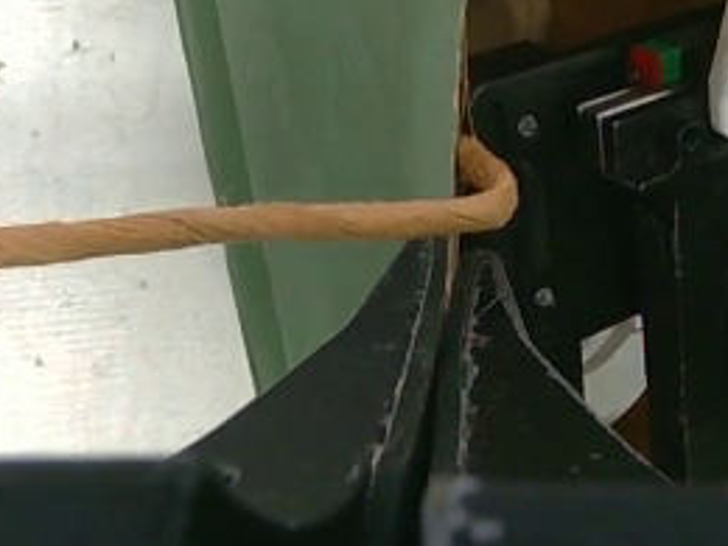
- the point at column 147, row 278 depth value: 37.4 cm
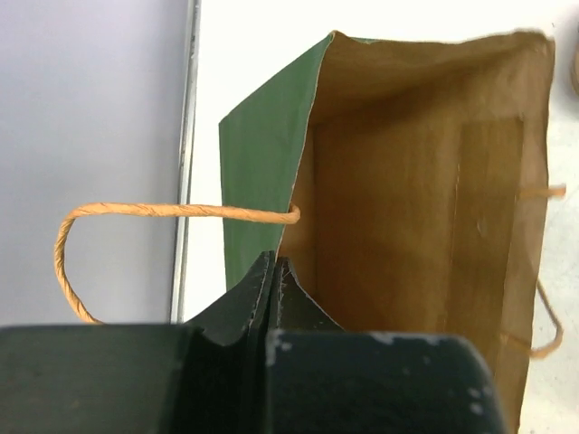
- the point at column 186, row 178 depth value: 50.8 cm
